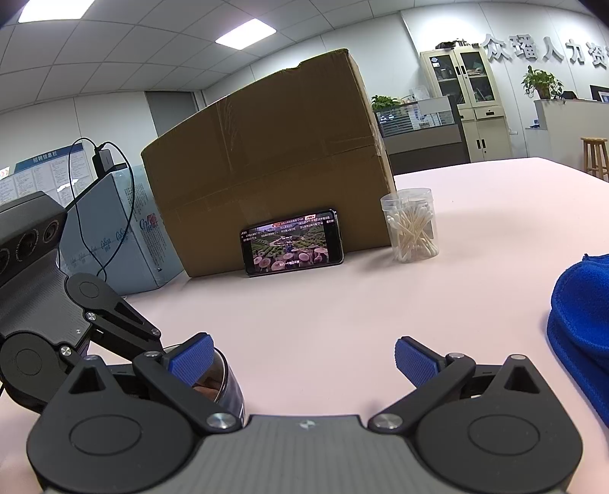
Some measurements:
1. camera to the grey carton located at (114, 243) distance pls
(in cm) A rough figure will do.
59 cm
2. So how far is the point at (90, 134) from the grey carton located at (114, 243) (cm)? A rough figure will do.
306 cm
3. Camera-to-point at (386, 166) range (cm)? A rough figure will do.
39 cm
